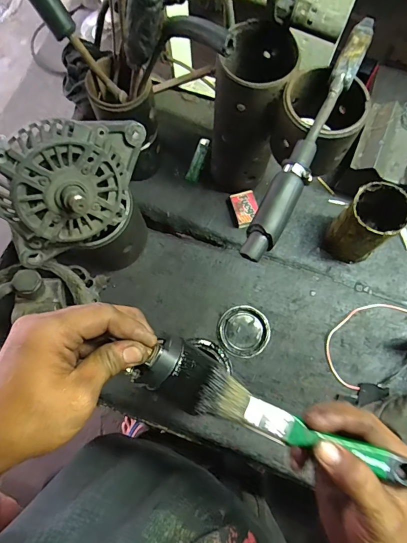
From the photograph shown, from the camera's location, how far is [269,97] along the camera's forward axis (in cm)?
38.7

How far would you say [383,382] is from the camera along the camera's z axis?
520 mm

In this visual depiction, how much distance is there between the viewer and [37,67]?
1796 mm

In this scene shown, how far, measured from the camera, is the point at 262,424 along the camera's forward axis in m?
0.285

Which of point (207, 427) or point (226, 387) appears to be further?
point (207, 427)

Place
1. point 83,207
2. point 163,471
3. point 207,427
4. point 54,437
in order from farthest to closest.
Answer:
1. point 207,427
2. point 163,471
3. point 83,207
4. point 54,437

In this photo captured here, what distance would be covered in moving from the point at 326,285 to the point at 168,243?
0.835ft

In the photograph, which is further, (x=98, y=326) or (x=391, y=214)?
(x=391, y=214)

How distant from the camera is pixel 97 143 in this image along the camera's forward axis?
37.4 centimetres

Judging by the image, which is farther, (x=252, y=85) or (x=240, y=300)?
(x=240, y=300)

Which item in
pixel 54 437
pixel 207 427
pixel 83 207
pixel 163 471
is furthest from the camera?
pixel 207 427

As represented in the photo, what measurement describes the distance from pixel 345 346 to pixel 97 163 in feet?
1.379

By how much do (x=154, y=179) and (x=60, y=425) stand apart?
0.448 metres

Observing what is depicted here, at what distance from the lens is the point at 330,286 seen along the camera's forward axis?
1.819 ft

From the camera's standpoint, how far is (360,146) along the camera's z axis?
528mm

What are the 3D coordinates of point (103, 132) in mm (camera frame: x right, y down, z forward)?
(-105, -146, 379)

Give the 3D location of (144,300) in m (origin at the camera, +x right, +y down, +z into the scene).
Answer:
(-0.091, 0.045, 0.558)

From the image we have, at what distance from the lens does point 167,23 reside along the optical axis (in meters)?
0.341

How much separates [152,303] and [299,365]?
9.38 inches

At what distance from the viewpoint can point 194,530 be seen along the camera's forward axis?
1.131 feet

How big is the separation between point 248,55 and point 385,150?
0.241 m

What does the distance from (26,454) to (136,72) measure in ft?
1.224

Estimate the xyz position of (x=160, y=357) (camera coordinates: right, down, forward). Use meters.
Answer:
(-0.033, 0.067, 0.283)
